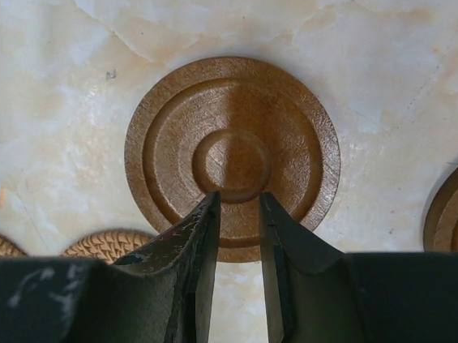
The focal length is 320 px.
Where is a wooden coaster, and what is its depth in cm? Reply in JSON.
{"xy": [232, 126], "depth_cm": 16.0}
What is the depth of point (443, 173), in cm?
16.4
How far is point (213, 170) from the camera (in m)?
0.167
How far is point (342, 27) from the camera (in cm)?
15.0
